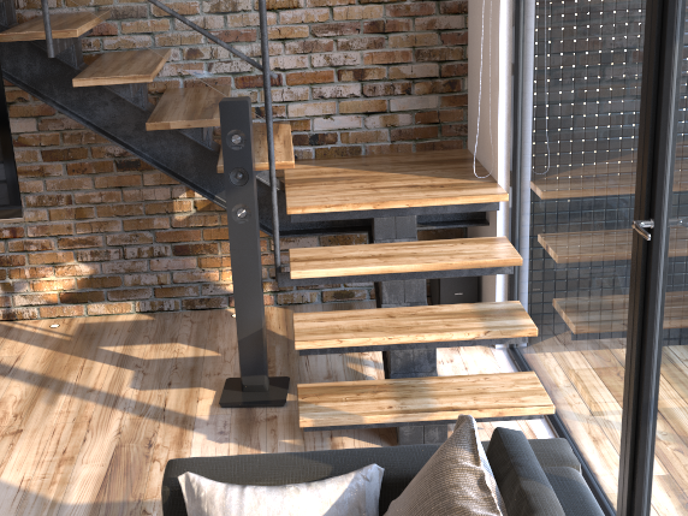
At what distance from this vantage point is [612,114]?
316 centimetres

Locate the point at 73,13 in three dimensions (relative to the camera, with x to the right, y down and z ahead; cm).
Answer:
(-122, -110, 477)

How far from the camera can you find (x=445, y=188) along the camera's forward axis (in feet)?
14.6

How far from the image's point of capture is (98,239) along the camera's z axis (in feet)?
17.0

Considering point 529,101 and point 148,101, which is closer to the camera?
point 529,101

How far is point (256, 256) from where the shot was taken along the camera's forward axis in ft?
13.5

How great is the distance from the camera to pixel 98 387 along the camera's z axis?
444cm

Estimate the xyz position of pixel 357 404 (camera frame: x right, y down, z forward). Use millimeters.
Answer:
(49, 521, 3780)

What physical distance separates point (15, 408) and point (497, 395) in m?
1.95

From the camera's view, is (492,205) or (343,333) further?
(492,205)

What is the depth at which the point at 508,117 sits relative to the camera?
442 cm

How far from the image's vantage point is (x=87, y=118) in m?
4.53

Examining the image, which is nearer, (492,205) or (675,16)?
(675,16)

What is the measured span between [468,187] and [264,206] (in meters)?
0.90

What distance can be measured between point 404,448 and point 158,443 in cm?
159

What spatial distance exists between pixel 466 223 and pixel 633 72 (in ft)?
5.96

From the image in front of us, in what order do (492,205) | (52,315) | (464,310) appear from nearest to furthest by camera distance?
(464,310)
(492,205)
(52,315)

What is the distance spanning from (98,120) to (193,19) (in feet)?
2.67

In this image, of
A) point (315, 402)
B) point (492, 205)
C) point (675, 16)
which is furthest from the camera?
point (492, 205)

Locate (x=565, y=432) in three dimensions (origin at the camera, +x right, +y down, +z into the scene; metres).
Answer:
(0.79, 0.62, 3.85)

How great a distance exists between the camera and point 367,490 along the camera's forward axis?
243 centimetres

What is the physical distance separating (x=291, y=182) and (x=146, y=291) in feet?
3.55

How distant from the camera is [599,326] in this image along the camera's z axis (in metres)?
3.38
